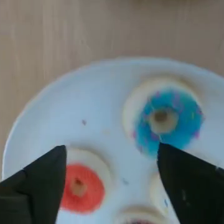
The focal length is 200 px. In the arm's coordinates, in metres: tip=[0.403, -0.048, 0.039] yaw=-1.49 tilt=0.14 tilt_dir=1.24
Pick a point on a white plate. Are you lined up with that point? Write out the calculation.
White plate: at (77, 106)
Spot straight below the gripper: (113, 123)
Error right in the picture ≈ -0.026 m
Error up in the picture ≈ 0.012 m
Picture right, in the arm's axes = (cos(yaw), sin(yaw)) = (cos(-1.49), sin(-1.49)) = (0.081, -0.997)
Picture up, in the arm's axes = (-sin(yaw), cos(yaw)) = (0.997, 0.081)
Move = error right × picture right + error up × picture up = -0.026 × (0.081, -0.997) + 0.012 × (0.997, 0.081) = (0.010, 0.027) m
New position = tip + move = (0.403, -0.048) + (0.010, 0.027) = (0.413, -0.021) m
Length of the move = √(0.010² + 0.027²) = 0.029 m
Lined up (within 0.02 m)? 0.029 ≥ 0.02, so no
